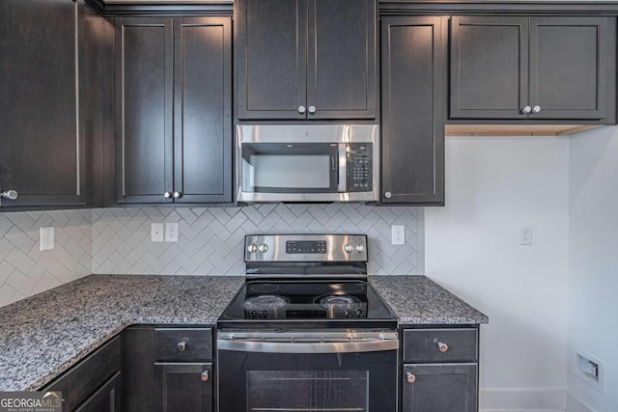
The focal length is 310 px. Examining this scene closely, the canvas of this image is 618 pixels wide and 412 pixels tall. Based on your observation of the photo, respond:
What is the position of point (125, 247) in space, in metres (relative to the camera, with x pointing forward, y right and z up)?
(1.98, -1.19, -0.27)

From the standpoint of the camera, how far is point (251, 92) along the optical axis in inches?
62.4

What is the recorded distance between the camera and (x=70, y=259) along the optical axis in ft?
5.92

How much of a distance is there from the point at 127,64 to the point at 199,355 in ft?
4.97

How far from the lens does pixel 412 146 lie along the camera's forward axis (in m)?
1.62

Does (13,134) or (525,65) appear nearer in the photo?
(13,134)

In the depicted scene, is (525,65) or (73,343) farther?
(525,65)

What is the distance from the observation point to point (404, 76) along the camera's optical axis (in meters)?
1.62

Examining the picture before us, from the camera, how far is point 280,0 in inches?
61.8

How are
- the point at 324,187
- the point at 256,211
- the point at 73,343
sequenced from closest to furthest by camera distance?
the point at 73,343
the point at 324,187
the point at 256,211

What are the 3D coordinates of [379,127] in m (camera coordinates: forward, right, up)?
(1.61, 0.37, 0.41)

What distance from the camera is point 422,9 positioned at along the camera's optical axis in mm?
1617

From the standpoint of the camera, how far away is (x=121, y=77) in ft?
5.35

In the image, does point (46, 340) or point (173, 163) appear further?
point (173, 163)

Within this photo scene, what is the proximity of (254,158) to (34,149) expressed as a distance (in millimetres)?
882

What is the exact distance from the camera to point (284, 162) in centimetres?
158

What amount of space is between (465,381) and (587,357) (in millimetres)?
1188

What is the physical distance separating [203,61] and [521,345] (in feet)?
8.59

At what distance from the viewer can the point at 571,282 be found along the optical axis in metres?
1.96

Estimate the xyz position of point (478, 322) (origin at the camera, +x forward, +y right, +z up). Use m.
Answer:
(1.29, 0.71, -0.49)

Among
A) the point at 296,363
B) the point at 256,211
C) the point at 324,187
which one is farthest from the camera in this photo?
the point at 256,211

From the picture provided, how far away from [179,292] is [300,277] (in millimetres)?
700

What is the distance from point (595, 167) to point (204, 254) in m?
2.41
